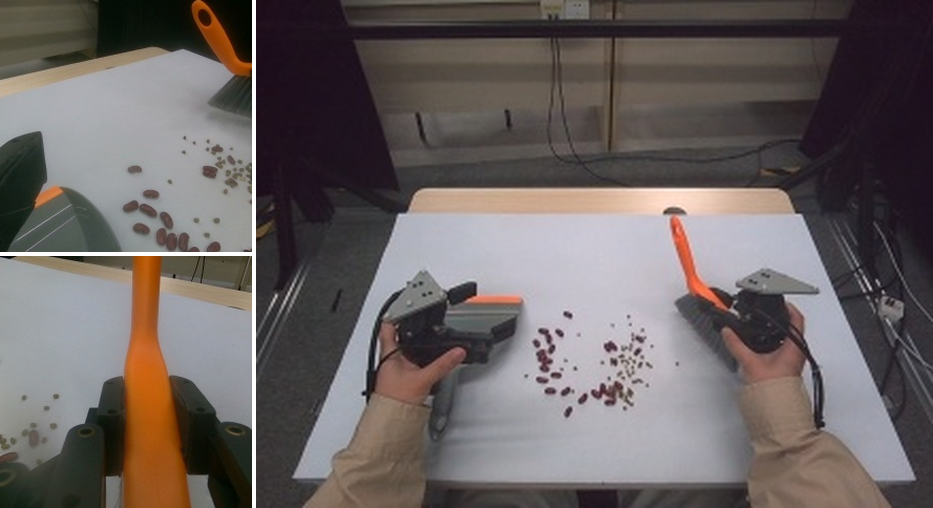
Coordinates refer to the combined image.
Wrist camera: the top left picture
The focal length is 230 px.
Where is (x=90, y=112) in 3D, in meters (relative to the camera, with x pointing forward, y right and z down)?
(0.346, -0.053, -0.020)

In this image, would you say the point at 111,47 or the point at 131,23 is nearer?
the point at 131,23

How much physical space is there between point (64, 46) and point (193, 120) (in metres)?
1.450

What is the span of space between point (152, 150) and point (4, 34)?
1365 millimetres

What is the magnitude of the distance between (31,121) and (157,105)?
0.199 metres

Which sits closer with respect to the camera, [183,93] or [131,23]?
[183,93]

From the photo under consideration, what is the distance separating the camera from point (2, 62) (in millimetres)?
1371

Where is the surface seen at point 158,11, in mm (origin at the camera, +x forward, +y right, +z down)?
(1278, 186, -648)

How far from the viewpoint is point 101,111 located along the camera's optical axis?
1.156 feet

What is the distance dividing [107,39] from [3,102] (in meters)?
1.343

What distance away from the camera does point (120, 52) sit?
61.68 inches

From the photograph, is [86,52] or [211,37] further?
[86,52]

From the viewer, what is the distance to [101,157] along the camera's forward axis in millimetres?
273

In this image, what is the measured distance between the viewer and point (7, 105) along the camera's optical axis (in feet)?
1.104

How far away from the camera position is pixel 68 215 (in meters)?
0.201

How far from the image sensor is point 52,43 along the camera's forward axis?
1.523m

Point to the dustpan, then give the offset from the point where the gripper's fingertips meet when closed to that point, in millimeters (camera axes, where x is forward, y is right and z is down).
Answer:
(65, 225), offset (82, -62, 78)

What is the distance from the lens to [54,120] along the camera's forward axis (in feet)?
1.053
